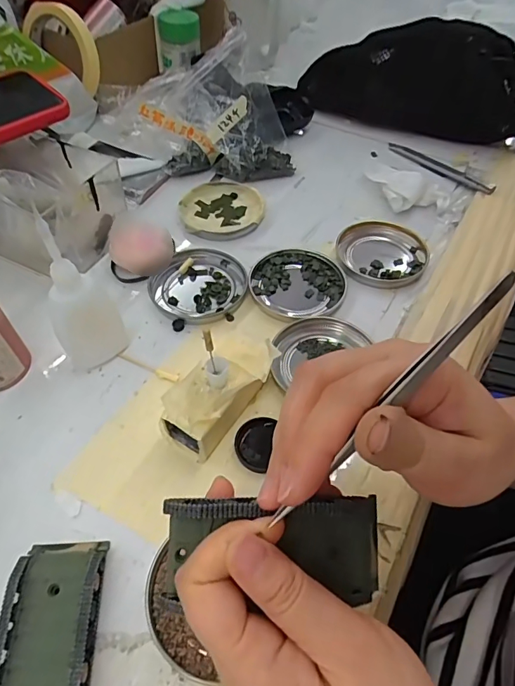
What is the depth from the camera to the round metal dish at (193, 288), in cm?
37.5
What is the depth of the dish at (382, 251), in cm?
40.2
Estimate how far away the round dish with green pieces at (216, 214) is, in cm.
43.9
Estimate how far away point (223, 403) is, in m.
0.270
